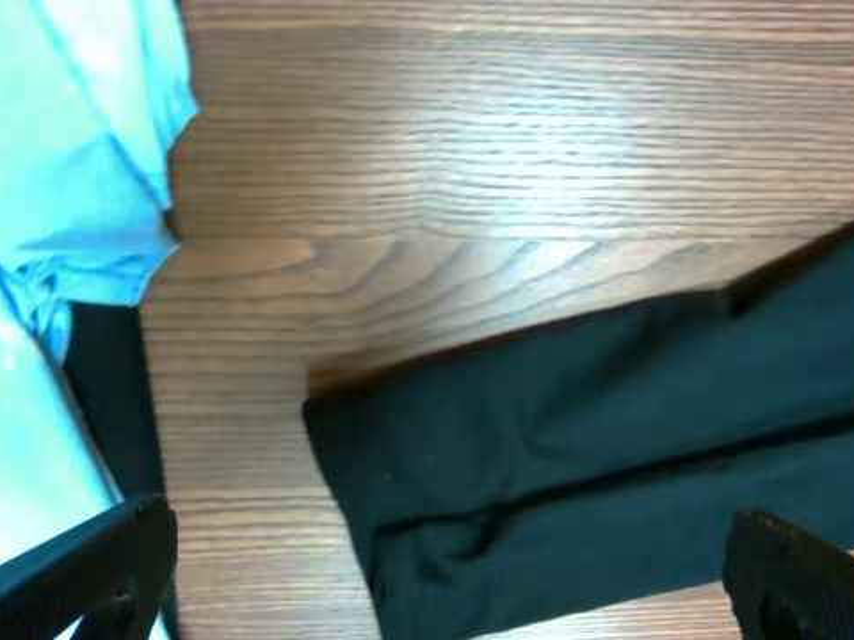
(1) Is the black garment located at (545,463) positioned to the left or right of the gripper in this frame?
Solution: right
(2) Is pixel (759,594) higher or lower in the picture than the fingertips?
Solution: lower
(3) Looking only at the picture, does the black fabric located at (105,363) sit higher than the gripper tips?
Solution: yes
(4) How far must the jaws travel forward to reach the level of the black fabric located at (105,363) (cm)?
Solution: 15.1
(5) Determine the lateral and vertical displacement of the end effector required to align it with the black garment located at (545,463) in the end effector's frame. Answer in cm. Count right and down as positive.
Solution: (4.7, 12.2)
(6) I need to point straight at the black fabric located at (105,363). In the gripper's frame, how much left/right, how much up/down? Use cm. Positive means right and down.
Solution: (-15.5, 5.8)
